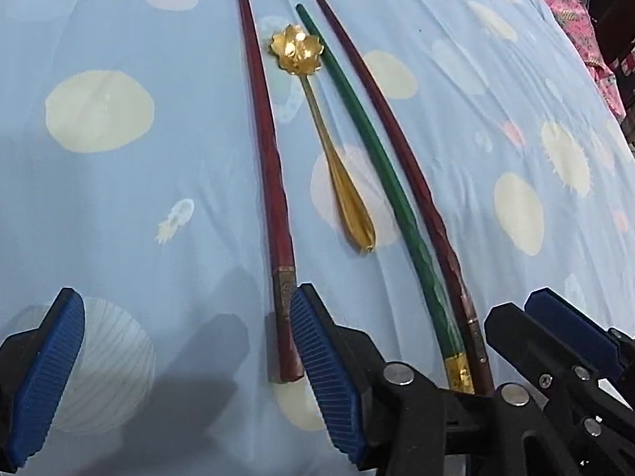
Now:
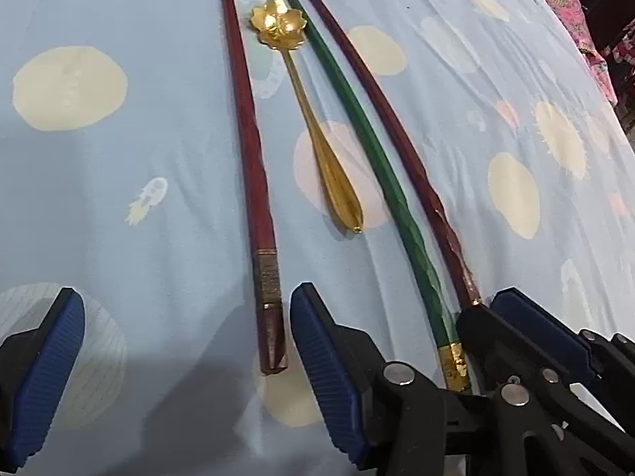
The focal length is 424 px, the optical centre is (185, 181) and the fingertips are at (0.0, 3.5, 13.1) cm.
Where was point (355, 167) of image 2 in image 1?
[368, 188]
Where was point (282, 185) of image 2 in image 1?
[300, 206]
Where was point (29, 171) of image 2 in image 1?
[62, 191]
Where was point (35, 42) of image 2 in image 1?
[64, 66]
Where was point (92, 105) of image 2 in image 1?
[121, 128]
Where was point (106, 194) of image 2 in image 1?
[136, 214]
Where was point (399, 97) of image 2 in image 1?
[410, 121]
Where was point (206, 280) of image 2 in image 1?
[229, 297]
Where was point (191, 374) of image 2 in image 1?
[213, 385]
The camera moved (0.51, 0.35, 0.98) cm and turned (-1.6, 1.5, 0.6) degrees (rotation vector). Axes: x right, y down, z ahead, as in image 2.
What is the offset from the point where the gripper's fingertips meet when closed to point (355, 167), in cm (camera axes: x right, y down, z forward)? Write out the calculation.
In image 1: (368, 188)
Lens distortion: small
Without the rotation = (368, 188) rotated by (1.6, -1.5, -0.6) degrees = (355, 174)
Parallax in y = 174 - 167 = 7 px, too small to triangulate
Depth by eye: about 16.2 cm
Right of the camera: about 6.9 cm
Down from the camera: about -0.6 cm
Offset = (right, down, depth) - fingertips = (6.9, -0.6, 16.2) - (0.0, 3.5, 13.1) = (6.9, -4.1, 3.1) cm
Between the fingers? no
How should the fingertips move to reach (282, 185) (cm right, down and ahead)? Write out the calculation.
In image 1: (300, 206)
Lens distortion: small
Without the rotation = (300, 206) rotated by (1.6, -1.5, -0.6) degrees = (288, 193)
Parallax in y = 193 - 185 = 8 px, too small to triangulate
Depth by eye: about 15.4 cm
Right of the camera = (x - centre x) * depth / focal length = (282 - 185) * 15.4 / 424 = 3.5 cm
Down from the camera = (y - centre y) * depth / focal length = (185 - 181) * 15.4 / 424 = 0.1 cm
Offset = (right, down, depth) - fingertips = (3.5, 0.1, 15.4) - (0.0, 3.5, 13.1) = (3.5, -3.4, 2.3) cm
Between the fingers? no
